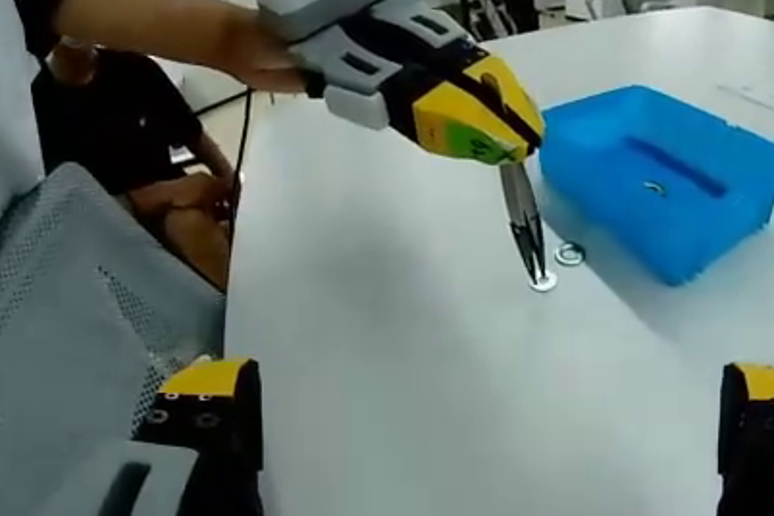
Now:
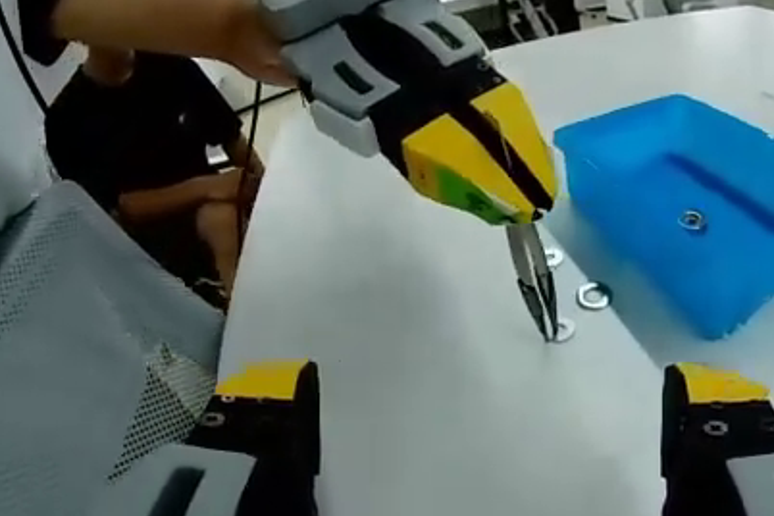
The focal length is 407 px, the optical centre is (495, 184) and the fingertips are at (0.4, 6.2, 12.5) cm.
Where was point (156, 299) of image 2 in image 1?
[158, 281]
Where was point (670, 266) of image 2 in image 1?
[635, 226]
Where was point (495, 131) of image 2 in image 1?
[493, 86]
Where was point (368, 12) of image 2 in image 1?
[362, 13]
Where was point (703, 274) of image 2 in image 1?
[664, 232]
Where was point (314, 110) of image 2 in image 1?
[328, 94]
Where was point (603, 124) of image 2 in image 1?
[568, 110]
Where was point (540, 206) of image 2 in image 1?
[532, 144]
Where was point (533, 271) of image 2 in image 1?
[523, 214]
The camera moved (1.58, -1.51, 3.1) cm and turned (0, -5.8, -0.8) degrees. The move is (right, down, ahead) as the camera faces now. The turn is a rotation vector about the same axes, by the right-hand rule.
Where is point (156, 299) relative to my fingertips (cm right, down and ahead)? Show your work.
In image 1: (158, 281)
Lens distortion: too large to triangulate
Depth ≈ 19.6 cm
Right of the camera ≈ -22.9 cm
Down from the camera ≈ 7.8 cm
From the fingertips = (right, down, depth) - fingertips = (-22.9, 7.8, 19.6) - (0.4, 6.2, 12.5) = (-23.3, 1.6, 7.1) cm
Between the fingers? no
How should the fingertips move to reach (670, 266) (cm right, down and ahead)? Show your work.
In image 1: (635, 226)
Lens distortion: too large to triangulate
Depth ≈ 18.5 cm
Right of the camera ≈ 8.7 cm
Down from the camera ≈ 4.0 cm
From the fingertips = (right, down, depth) - fingertips = (8.7, 4.0, 18.5) - (0.4, 6.2, 12.5) = (8.3, -2.2, 6.0) cm
Between the fingers? no
